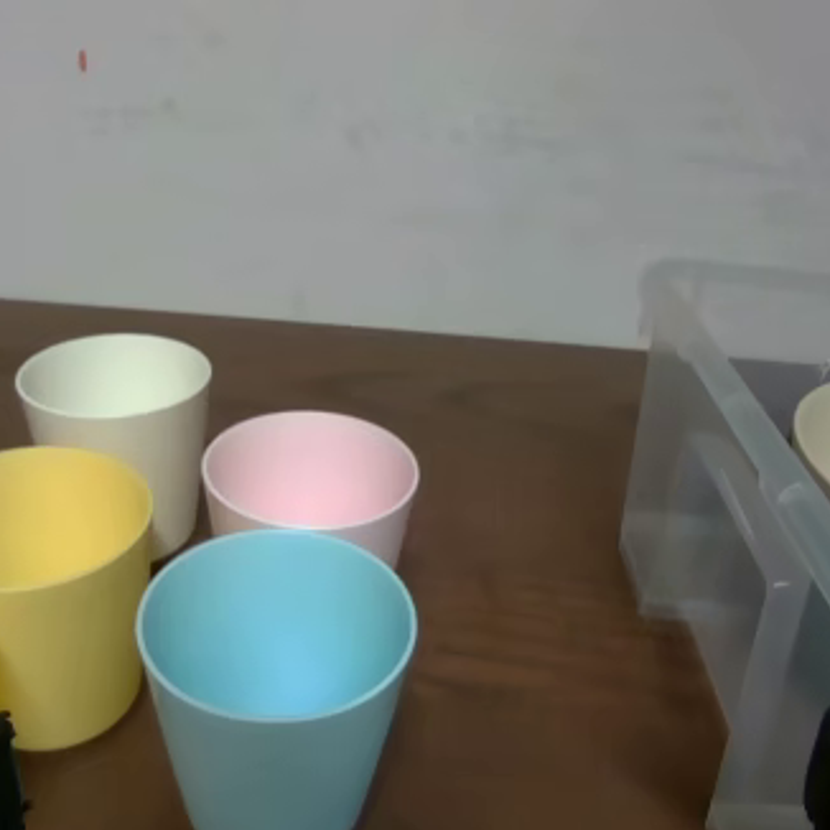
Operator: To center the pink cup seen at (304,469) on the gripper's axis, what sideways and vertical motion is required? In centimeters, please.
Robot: The alignment correction needed for the pink cup seen at (304,469) in the gripper's frame is 3.8 cm left and 7.8 cm down.
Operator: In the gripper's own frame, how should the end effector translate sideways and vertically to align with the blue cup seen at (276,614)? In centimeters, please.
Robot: To line the gripper up with the blue cup seen at (276,614) in its own frame, it should move 4.0 cm left and 9.3 cm down.
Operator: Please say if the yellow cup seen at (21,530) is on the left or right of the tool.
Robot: Should be left.
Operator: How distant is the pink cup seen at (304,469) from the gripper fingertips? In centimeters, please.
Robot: Around 24.4 cm to the pink cup seen at (304,469).
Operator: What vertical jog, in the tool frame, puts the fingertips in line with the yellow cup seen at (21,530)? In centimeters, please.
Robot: The TCP, moving up or down in the end effector's frame to center on the yellow cup seen at (21,530), needs to go 8.1 cm down.
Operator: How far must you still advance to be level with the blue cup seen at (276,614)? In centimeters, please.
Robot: 15.2 cm forward.
